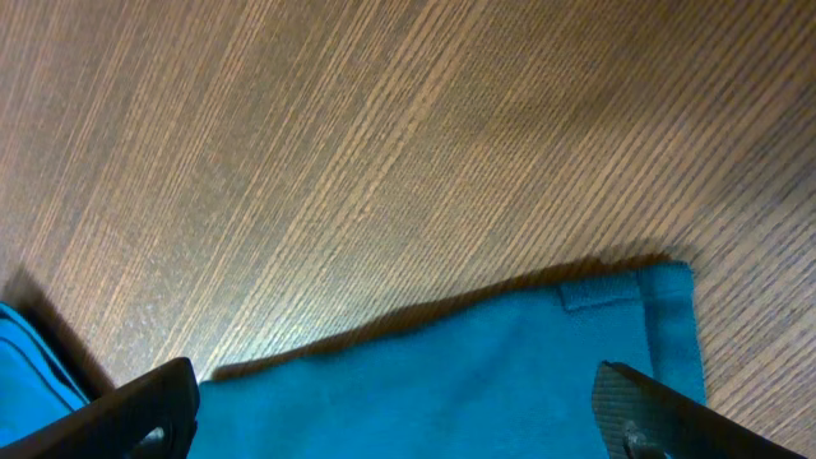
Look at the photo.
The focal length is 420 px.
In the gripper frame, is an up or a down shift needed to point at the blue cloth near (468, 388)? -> down
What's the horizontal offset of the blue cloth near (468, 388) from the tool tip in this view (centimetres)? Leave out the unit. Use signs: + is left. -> -2.7
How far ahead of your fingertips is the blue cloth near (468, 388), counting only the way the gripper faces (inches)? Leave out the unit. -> 2.3
